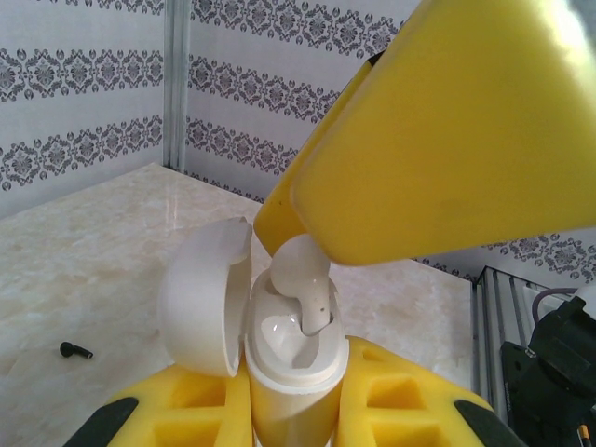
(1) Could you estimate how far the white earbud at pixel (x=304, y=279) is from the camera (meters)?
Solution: 0.077
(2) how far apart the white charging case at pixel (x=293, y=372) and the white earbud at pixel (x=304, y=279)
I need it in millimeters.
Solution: 18
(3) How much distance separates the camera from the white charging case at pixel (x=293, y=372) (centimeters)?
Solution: 7.0
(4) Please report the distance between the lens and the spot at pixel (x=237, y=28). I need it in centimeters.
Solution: 71.3
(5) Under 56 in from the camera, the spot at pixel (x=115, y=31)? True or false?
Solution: true
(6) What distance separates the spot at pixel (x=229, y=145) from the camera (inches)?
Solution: 32.5
